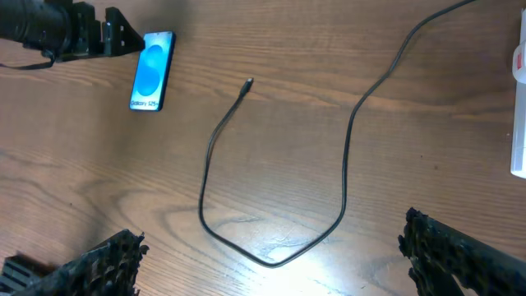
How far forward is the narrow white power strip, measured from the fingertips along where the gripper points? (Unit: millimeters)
208 millimeters from the fingertips.
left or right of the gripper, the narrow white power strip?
Pretty sure it's right.
